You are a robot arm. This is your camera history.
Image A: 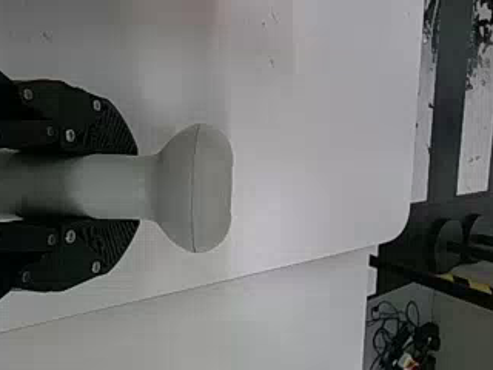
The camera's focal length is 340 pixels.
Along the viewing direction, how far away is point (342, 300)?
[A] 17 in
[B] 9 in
[A] 17 in
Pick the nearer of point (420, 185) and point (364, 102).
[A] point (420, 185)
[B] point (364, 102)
[B] point (364, 102)
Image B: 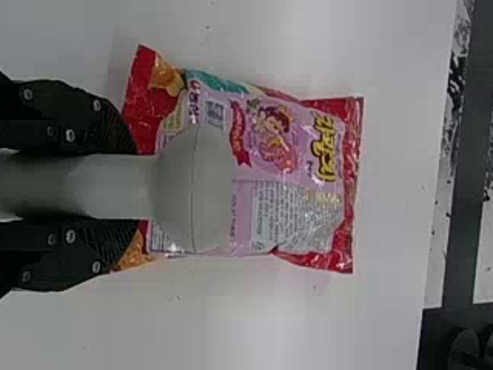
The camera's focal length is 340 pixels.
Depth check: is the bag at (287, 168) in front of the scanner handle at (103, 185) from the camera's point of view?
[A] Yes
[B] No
[B] No
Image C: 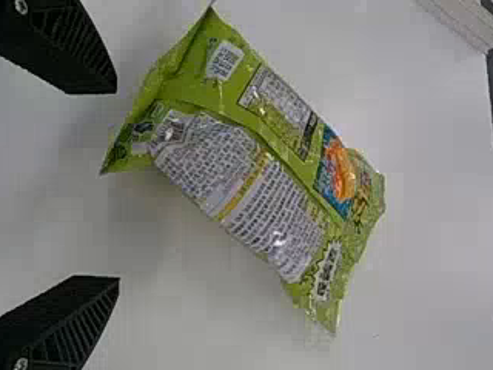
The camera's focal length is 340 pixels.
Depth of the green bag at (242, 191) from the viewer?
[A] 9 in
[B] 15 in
[A] 9 in
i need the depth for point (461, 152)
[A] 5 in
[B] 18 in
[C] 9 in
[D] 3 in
[B] 18 in
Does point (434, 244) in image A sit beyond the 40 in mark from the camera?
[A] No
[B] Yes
[B] Yes
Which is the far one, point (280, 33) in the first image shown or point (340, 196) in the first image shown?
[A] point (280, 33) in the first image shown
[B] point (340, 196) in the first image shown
[B] point (340, 196) in the first image shown
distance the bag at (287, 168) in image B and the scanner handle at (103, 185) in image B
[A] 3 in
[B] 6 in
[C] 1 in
[B] 6 in
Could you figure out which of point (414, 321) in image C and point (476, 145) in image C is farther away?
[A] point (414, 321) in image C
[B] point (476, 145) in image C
[B] point (476, 145) in image C
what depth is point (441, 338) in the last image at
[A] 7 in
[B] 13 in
[B] 13 in
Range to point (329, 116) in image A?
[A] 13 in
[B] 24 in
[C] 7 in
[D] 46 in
[A] 13 in
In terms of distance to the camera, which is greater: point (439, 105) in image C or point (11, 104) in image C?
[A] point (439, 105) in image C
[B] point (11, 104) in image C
[A] point (439, 105) in image C
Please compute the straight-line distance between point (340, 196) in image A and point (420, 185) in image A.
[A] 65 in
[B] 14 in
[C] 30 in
[A] 65 in
